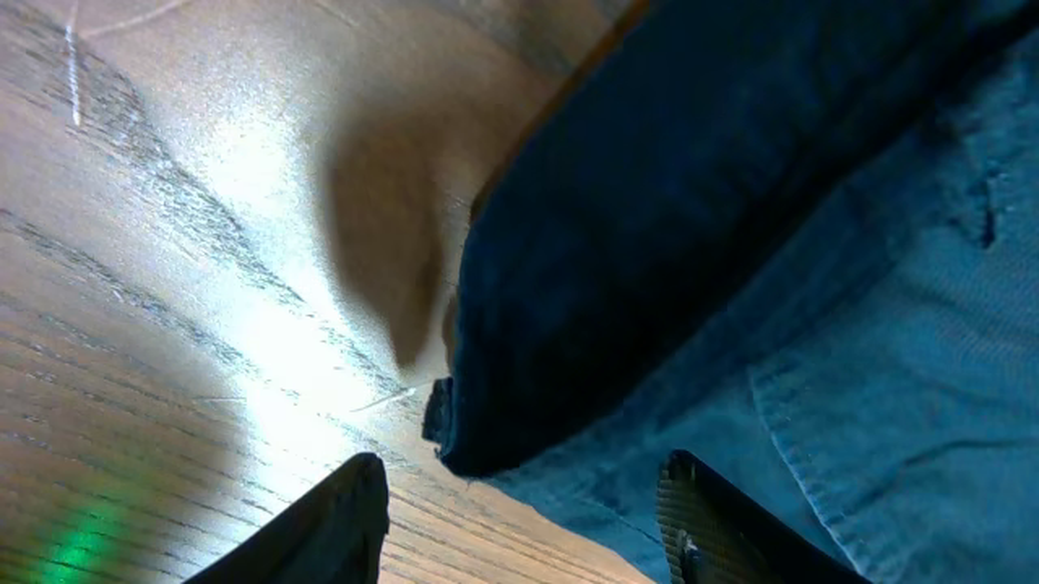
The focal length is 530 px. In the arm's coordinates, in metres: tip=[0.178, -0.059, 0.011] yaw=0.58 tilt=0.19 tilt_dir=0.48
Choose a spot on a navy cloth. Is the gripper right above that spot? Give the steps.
Navy cloth: pixel (749, 289)
Spot straight below the gripper: (511, 446)
Error right in the picture ≈ 0.046 m
Error up in the picture ≈ 0.030 m
Picture right, in the arm's axes = (cos(yaw), sin(yaw)) = (cos(0.58), sin(0.58)) = (0.836, 0.548)
Picture up, in the arm's axes = (-sin(yaw), cos(yaw)) = (-0.548, 0.836)
Move = error right · picture right + error up · picture up = 0.046 · (0.836, 0.548) + 0.030 · (-0.548, 0.836) = (0.022, 0.050) m
Goal = tip + move = (0.178, -0.059) + (0.022, 0.050) = (0.200, -0.009) m
Distance to move = √(0.022² + 0.050²) = 0.055 m
Lined up (within 0.02 m)? 0.055 ≥ 0.02, so no
